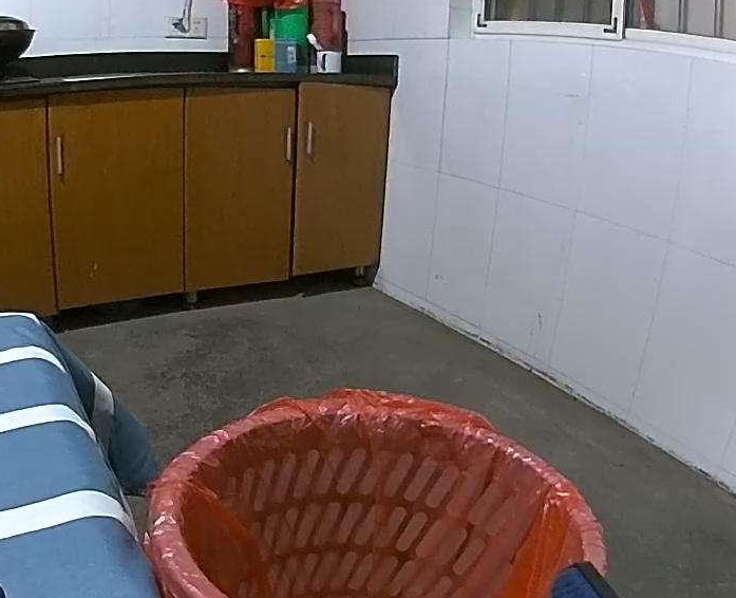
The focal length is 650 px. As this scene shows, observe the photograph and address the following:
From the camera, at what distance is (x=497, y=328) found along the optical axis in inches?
76.57

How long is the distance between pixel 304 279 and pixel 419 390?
895mm

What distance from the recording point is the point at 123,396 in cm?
147.8

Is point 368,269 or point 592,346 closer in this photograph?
point 592,346

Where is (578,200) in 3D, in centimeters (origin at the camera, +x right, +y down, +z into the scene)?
(55.1, -26.7, 164.1)

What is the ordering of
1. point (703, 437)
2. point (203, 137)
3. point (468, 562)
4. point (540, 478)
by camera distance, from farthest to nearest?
point (203, 137) → point (703, 437) → point (468, 562) → point (540, 478)

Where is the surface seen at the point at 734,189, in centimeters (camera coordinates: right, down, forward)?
(80.8, -26.2, 126.3)

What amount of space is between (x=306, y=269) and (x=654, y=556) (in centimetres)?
150.0

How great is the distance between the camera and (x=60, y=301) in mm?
1781

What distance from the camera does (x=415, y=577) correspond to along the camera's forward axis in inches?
19.95

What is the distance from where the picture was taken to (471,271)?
2016mm

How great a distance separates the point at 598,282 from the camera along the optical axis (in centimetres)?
161.3

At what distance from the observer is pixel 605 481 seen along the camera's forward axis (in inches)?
51.73

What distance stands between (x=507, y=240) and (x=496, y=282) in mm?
138

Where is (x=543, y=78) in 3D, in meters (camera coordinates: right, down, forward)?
(0.489, -0.610, 1.683)

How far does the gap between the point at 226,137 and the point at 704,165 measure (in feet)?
4.419

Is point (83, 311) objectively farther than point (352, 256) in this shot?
No

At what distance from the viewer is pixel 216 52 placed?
2357mm

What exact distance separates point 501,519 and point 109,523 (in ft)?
0.917

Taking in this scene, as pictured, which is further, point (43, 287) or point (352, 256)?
point (352, 256)

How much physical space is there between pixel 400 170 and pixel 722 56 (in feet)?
4.002

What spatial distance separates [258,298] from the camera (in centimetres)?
221.5

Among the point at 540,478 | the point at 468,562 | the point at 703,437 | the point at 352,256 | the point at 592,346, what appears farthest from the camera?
the point at 352,256
